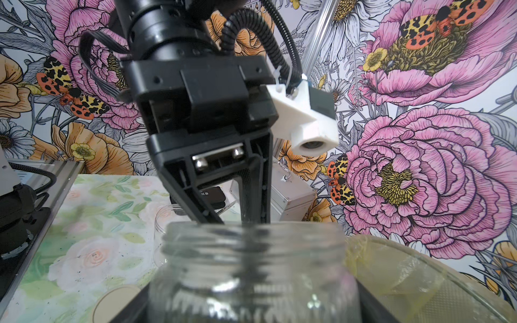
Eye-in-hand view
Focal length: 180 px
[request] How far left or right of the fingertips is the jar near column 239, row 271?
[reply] 0.5 cm to the left
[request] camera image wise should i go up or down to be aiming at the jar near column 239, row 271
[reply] up
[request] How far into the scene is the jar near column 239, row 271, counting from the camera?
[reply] about 6.1 cm
